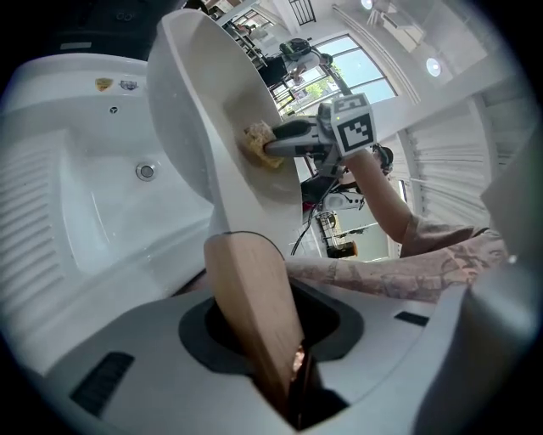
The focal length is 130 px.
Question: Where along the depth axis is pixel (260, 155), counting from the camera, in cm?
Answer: 23 cm

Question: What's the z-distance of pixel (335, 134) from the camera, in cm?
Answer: 16 cm

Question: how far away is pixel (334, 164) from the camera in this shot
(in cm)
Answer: 21 cm

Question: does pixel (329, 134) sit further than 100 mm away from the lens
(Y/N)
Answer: Y

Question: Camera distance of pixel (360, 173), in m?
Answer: 0.23 m

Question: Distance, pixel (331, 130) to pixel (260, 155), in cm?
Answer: 13 cm

